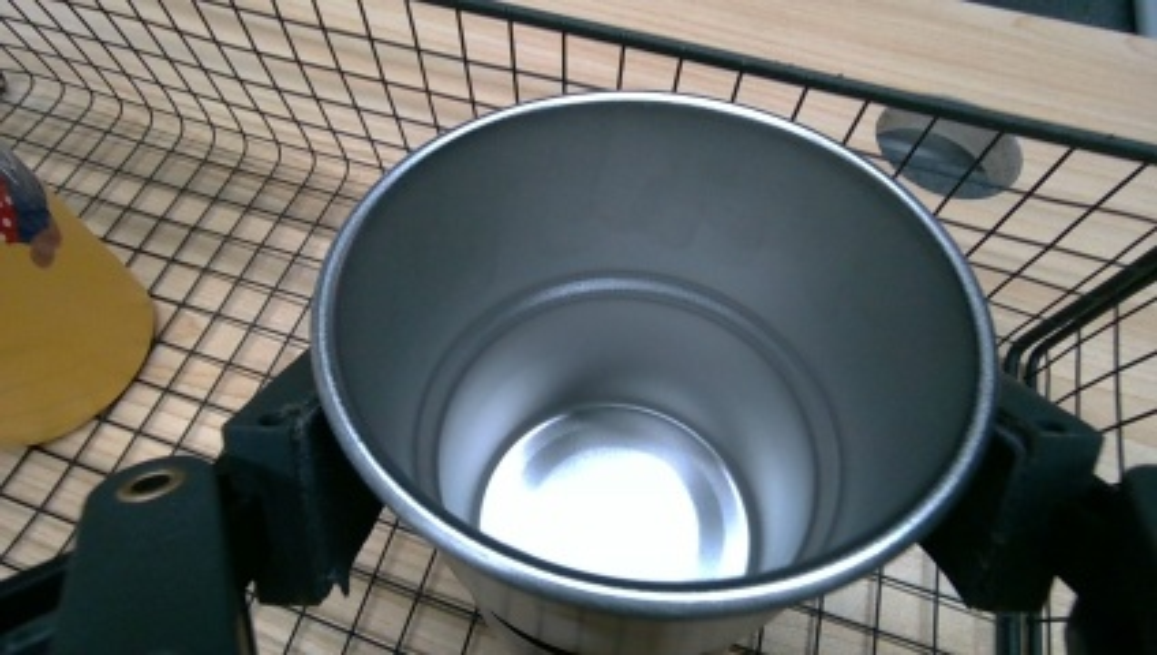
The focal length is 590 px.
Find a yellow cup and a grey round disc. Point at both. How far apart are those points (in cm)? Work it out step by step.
Yellow cup: at (61, 339), depth ≈ 14.0 cm
Grey round disc: at (948, 151), depth ≈ 20.7 cm
Gap across the image ≈ 26.2 cm
Depth gap = 20.7 - 14.0 = 6.7 cm
Total distance = √(gap across the image² + depth gap²) = √(26.2² + 6.7²) = 27.0 cm
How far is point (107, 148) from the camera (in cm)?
20.7
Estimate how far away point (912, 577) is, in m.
0.145
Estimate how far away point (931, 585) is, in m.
0.144
